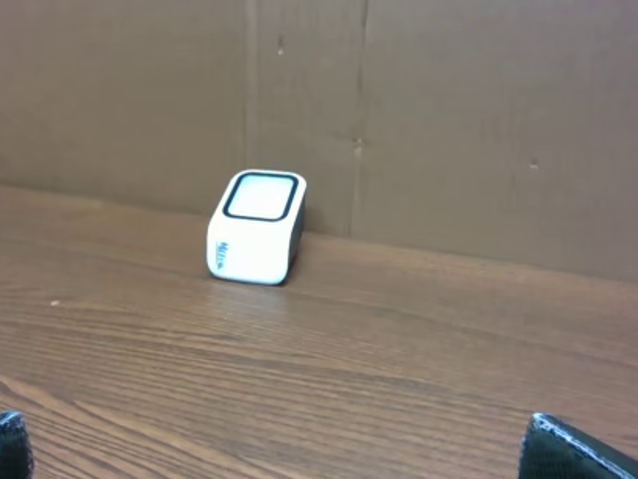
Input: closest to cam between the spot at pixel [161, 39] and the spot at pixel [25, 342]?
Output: The spot at pixel [25, 342] is the nearer one.
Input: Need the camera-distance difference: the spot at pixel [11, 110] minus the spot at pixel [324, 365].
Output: The spot at pixel [11, 110] is 36.8 cm farther back.
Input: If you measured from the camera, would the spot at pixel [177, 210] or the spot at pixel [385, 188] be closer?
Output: That would be the spot at pixel [385, 188].
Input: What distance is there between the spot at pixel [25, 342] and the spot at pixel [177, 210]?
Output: Just about 34.3 cm.
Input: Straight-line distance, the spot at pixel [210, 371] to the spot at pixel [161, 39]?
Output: Best guess: 46.1 cm.
